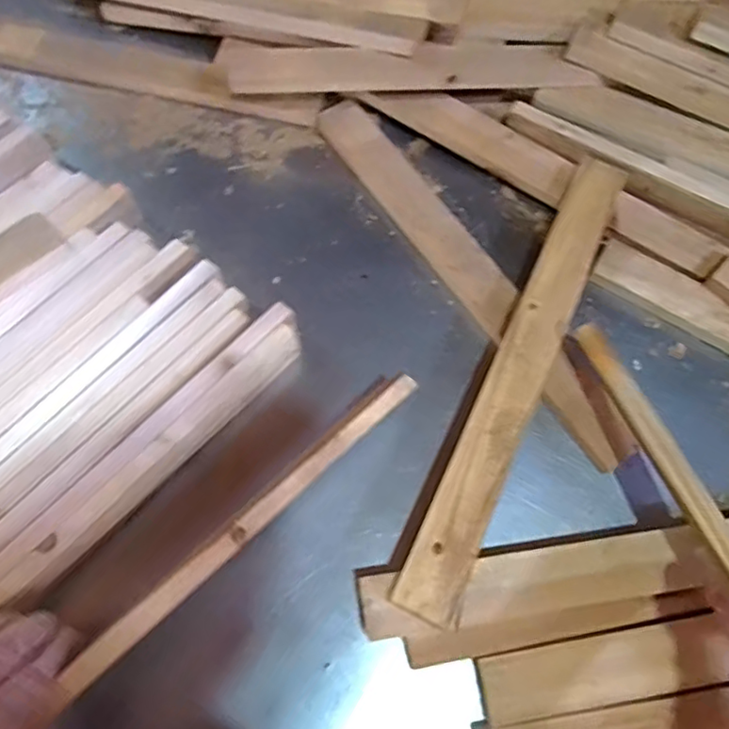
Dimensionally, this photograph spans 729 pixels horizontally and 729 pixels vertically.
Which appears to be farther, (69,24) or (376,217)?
(69,24)

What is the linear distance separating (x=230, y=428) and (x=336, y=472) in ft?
0.367

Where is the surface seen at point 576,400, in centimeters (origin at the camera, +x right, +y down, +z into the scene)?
(20.5, 3.5, 57.2)

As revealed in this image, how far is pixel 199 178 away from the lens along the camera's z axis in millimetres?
683

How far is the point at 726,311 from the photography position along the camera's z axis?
24.51 inches

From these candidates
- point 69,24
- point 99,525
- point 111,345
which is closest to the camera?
point 99,525

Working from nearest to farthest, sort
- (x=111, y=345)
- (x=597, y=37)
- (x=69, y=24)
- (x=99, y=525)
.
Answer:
(x=99, y=525)
(x=111, y=345)
(x=597, y=37)
(x=69, y=24)

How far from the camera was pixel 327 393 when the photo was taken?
59.9 centimetres

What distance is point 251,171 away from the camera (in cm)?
68.4

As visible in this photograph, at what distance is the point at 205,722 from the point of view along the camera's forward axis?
0.484 m

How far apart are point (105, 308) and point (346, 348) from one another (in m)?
0.235

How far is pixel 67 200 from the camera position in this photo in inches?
23.72

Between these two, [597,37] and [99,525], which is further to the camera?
[597,37]

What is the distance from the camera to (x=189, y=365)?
539 millimetres

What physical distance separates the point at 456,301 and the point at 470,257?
0.049m

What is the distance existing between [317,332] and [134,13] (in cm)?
49.8

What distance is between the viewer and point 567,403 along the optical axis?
57.4 centimetres

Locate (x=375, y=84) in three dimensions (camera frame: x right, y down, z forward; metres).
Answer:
(0.012, -0.316, 0.669)

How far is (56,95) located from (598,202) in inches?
25.83

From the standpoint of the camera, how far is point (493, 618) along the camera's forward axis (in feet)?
1.586

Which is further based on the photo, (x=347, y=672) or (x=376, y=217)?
(x=376, y=217)

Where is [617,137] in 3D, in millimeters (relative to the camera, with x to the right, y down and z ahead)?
(281, -252, 660)

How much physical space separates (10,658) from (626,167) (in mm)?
720
